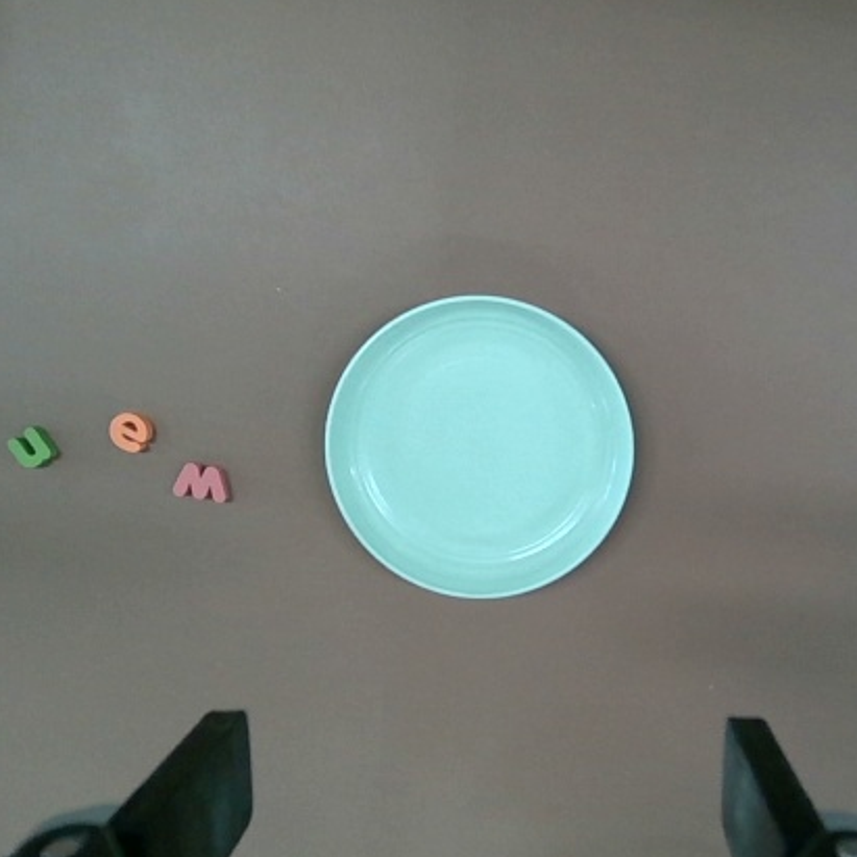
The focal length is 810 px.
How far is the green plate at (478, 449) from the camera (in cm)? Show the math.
True size: about 20.1 cm
Edges: (324, 448), (634, 448)
Apparent size = 634 - 324 = 310 px
Distance = focal length * true size / apparent size = 810 * 20.1 / 310 = 52.5 cm
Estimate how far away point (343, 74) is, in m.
0.507
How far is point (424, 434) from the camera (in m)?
0.539
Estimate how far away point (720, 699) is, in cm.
57.5
